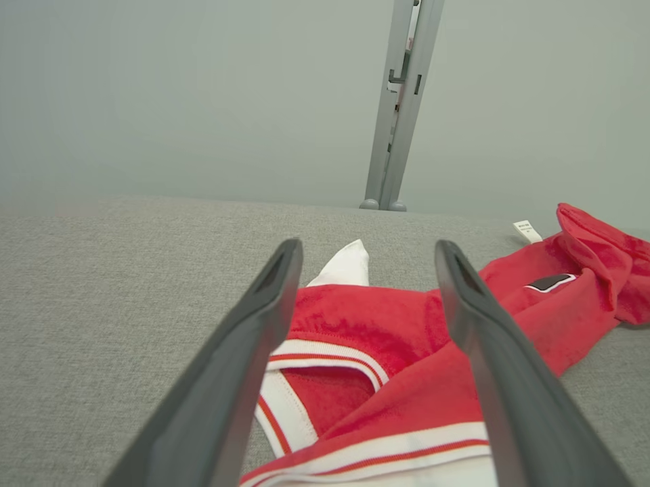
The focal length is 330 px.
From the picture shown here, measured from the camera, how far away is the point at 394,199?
714mm

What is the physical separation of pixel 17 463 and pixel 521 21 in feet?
2.578

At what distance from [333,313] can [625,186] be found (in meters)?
0.919

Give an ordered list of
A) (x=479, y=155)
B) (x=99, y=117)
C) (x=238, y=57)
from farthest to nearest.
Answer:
1. (x=479, y=155)
2. (x=99, y=117)
3. (x=238, y=57)

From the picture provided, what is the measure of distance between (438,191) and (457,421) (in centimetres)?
62.0

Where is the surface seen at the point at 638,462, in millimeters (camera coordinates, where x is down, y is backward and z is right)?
(128, -167, 180)

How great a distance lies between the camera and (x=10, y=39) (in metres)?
0.518

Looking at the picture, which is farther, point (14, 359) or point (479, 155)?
point (479, 155)

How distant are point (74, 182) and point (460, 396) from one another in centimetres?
76.0

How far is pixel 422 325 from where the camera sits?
0.648ft

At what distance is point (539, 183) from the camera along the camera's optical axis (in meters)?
0.707

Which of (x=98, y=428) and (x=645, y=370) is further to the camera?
(x=645, y=370)

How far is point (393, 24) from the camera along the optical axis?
0.526 metres

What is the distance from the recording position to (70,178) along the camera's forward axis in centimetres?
65.0

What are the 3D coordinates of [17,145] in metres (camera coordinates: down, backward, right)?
(-0.176, -0.612, -0.550)

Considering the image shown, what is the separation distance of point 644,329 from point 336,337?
273 millimetres

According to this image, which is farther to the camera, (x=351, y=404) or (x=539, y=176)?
(x=539, y=176)

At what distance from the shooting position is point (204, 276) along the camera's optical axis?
27.0 cm

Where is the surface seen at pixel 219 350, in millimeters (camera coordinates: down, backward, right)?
(21, -69, -21)

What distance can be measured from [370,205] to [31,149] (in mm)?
639

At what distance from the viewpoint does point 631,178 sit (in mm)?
711

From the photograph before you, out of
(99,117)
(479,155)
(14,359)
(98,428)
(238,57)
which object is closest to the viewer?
(98,428)

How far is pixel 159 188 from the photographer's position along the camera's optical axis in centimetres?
67.2
